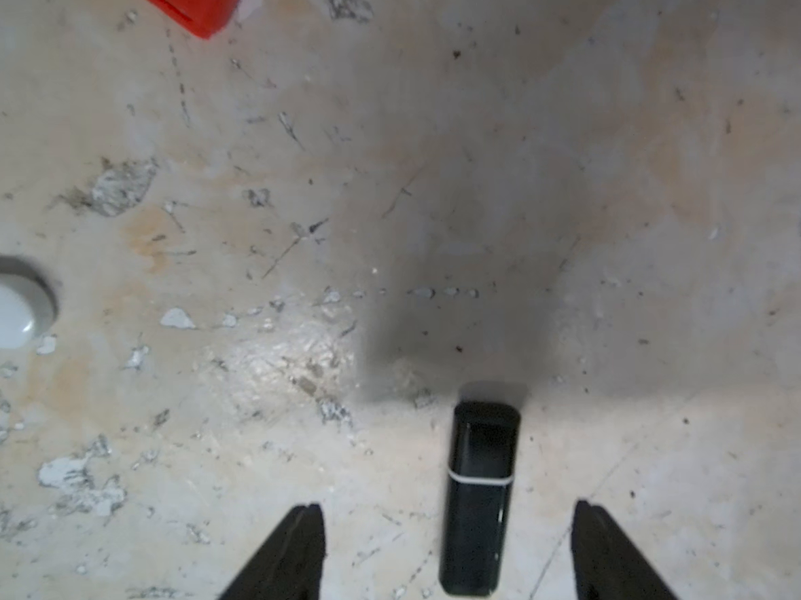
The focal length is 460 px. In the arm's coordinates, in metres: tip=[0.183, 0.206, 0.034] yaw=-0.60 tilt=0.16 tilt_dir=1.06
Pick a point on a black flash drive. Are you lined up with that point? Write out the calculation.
Black flash drive: pixel (483, 449)
Going straight down, the gripper lands at: (431, 442)
Error right in the picture ≈ 0.014 m
Error up in the picture ≈ 0.003 m
Picture right, in the arm's axes = (cos(yaw), sin(yaw)) = (cos(-0.60), sin(-0.60)) = (0.825, -0.565)
Picture up, in the arm's axes = (-sin(yaw), cos(yaw)) = (0.565, 0.825)
Move = error right * picture right + error up * picture up = 0.014 * (0.825, -0.565) + 0.003 * (0.565, 0.825) = (0.013, -0.005) m
Target = tip + move = (0.183, 0.206) + (0.013, -0.005) = (0.196, 0.201) m
Distance to move = sqrt(0.013^2 + (-0.005)^2) = 0.014 m
Lined up (within 0.02 m)? 0.014 < 0.02, so yes
